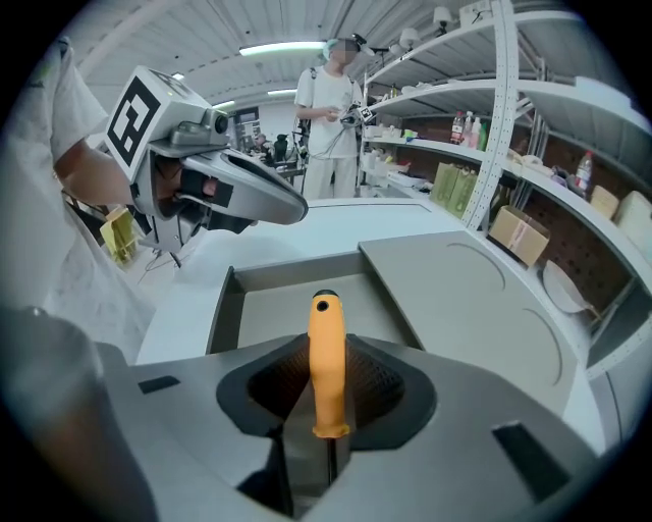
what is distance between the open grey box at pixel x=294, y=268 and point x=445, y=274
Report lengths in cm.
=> 14.8 cm
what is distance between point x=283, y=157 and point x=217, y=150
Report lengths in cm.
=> 390.6 cm
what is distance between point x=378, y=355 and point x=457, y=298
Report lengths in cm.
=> 8.6 cm
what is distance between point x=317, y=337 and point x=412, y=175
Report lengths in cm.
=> 169.5 cm
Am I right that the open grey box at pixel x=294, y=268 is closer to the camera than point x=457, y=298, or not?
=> no
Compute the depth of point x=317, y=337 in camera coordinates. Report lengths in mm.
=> 103 mm
